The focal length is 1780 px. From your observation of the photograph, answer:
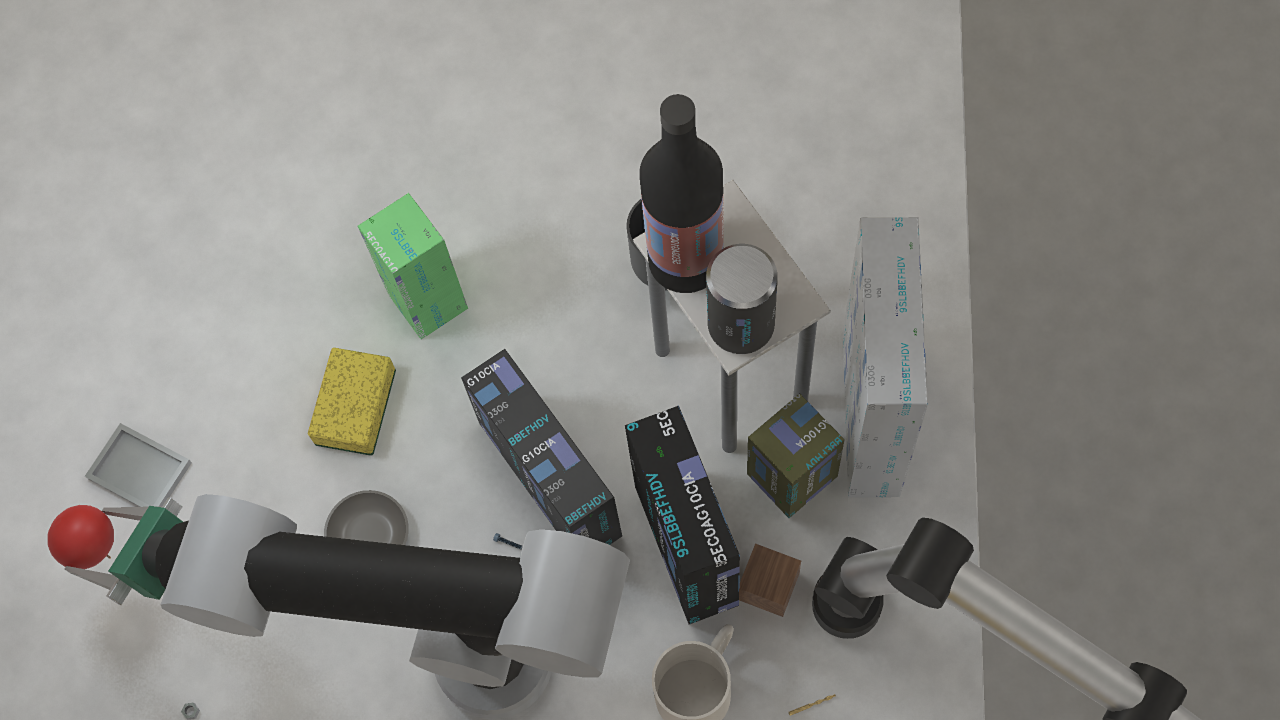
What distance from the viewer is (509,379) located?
1.89 metres

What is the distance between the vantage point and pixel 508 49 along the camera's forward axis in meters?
2.21

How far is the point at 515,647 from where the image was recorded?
5.043 feet

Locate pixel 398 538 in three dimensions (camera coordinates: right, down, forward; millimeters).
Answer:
(-269, 199, 1976)

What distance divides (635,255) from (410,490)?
36.9 centimetres

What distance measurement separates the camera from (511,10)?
2230 millimetres

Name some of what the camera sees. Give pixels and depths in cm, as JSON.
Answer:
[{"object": "tray", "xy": [138, 468], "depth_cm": 202.6}, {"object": "sponge", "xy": [352, 401], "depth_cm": 200.6}]

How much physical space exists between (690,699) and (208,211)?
2.719 feet

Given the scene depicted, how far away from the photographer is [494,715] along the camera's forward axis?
1881 millimetres

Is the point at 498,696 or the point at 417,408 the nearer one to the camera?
the point at 498,696

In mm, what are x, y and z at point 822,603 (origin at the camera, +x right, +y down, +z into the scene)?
(195, 260, 1899)

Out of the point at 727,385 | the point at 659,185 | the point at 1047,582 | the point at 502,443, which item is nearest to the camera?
the point at 659,185

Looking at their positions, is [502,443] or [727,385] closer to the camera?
[727,385]

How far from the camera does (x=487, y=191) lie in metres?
2.14

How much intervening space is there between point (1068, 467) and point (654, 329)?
1.07 metres

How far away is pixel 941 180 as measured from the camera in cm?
211.5

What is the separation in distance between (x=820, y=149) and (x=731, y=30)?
0.651 ft

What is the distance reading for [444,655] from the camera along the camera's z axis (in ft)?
5.54
